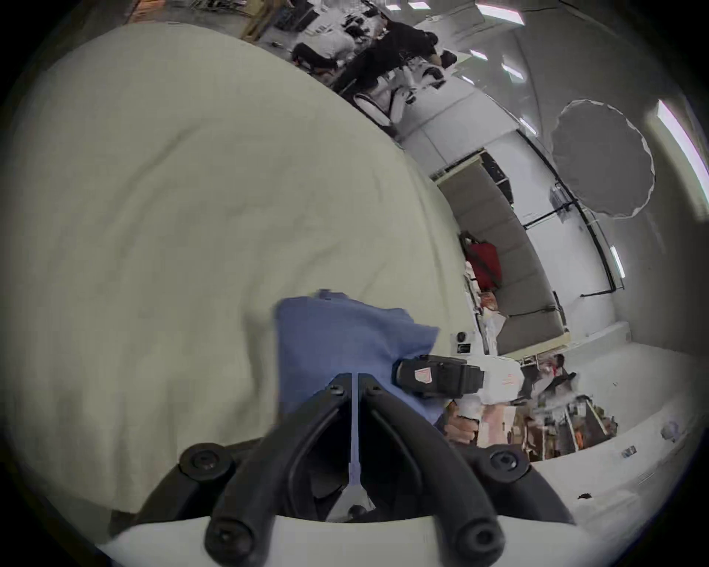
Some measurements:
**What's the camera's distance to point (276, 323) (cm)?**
About 16.7 cm from the camera.

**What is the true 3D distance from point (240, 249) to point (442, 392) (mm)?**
The distance is about 259 mm.

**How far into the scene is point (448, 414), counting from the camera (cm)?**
25.1 cm or so.

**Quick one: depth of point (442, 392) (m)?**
That's 0.209 m.

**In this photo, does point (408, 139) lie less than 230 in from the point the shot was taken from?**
Yes

